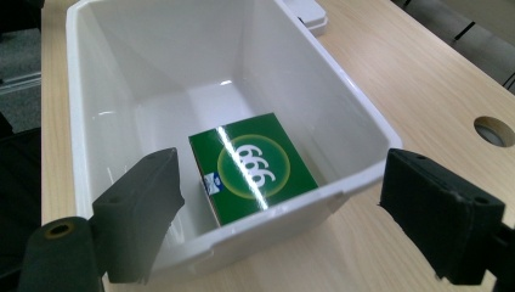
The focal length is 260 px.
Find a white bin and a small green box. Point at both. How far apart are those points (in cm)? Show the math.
White bin: at (185, 66), depth ≈ 31.0 cm
Small green box: at (254, 173), depth ≈ 19.2 cm
Difference across the image ≈ 14.1 cm
Depth difference = 31.0 - 19.2 = 11.8 cm
Straight-line distance = sqrt(difference across the image^2 + depth difference^2) = sqrt(14.1^2 + 11.8^2) = 18.4 cm
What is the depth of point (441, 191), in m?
0.071
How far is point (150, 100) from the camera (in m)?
0.320
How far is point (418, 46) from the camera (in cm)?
40.6
